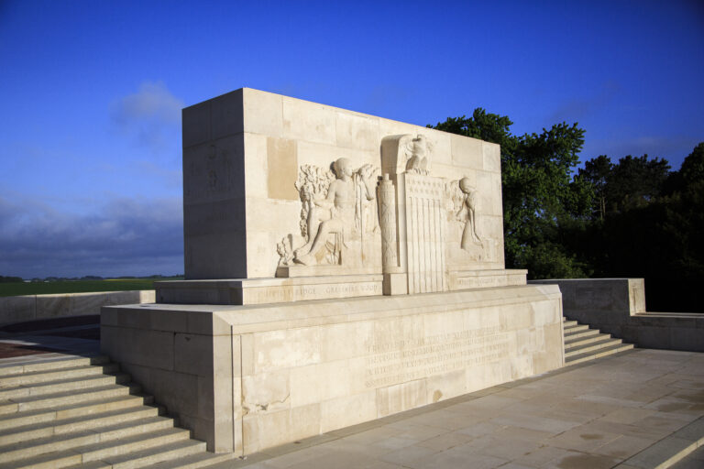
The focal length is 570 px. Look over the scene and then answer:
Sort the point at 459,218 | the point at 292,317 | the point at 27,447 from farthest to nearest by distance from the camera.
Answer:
the point at 459,218
the point at 292,317
the point at 27,447

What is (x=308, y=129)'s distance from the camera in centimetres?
1060

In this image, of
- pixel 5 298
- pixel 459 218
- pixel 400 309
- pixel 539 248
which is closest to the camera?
pixel 400 309

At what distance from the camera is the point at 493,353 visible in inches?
471

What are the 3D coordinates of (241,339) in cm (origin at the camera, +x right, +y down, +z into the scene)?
(-146, 139, 760)

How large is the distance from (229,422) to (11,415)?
282 cm

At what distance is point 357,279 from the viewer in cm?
1044

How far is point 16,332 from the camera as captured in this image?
1494cm

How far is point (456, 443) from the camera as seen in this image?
305 inches

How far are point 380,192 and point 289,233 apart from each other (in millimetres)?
2232

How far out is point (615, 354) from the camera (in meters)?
15.9

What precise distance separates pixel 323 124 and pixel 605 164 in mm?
49643

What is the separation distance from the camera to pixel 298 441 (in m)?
8.09

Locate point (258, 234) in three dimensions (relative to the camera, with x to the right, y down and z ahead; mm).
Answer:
(-1582, -8, 9680)

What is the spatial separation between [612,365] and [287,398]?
9.45 meters

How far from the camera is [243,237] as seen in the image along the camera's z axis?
9.57m

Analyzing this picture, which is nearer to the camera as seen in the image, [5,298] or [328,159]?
[328,159]

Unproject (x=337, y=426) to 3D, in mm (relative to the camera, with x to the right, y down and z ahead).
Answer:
(-216, 2926, 8758)

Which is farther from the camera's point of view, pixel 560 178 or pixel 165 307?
pixel 560 178

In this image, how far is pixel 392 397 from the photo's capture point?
31.7ft

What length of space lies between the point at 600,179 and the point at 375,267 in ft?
159

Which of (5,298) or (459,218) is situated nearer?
(459,218)

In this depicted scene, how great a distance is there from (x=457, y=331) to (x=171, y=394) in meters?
5.52
